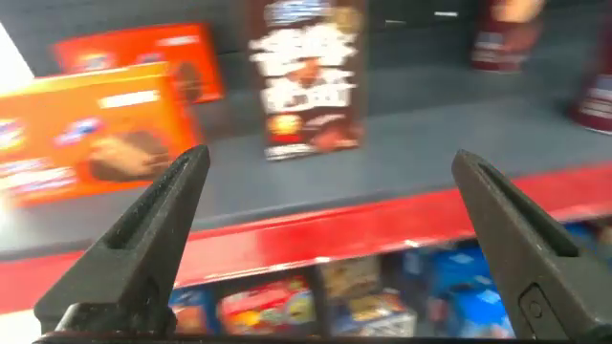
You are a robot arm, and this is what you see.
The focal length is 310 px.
what depth is the point at <11, 269> at
(Unit: meters)
=> 0.191 m
Estimate the camera's range to the point at <386, 90>. (Unit: meters)
=> 0.384 m
From this vantage point, how far off is the point at <339, 170>, in meters?
=> 0.247 m
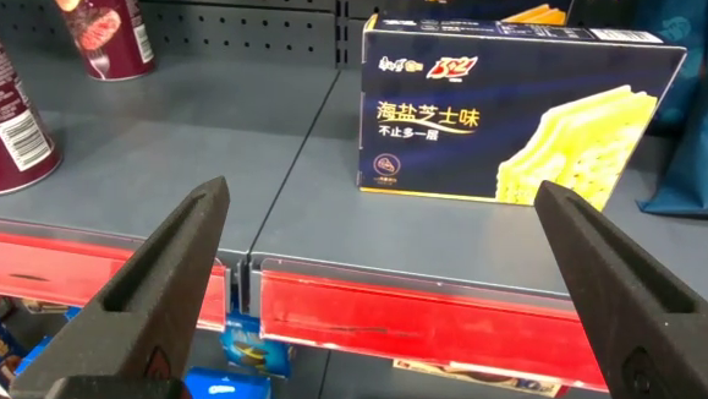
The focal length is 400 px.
what depth is the point at <56, 70> at
(Unit: meters)
=> 0.406 m
Estimate the camera's range to the point at <335, 179>. (Unit: meters)
=> 0.279 m
From this vantage point, how far off is the point at <483, 264>, in meters?
=> 0.220 m
